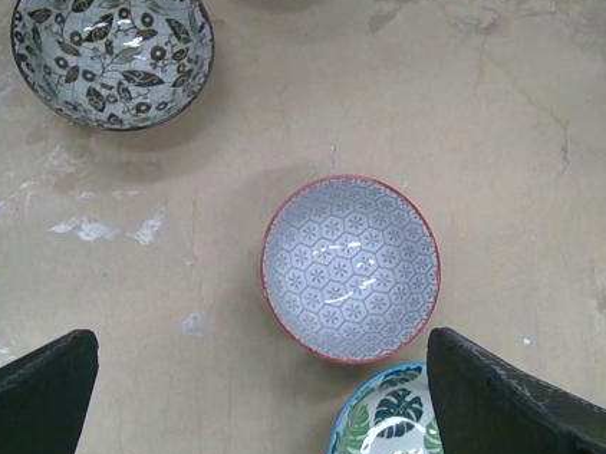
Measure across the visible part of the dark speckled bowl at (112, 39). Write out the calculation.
Physical size ≈ 11.7 cm
Edge pixels: (10, 39), (213, 39)
Size in the image = 213 - 10 = 203 px
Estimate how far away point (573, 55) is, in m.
0.483
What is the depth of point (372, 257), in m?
0.374
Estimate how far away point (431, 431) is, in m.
0.387
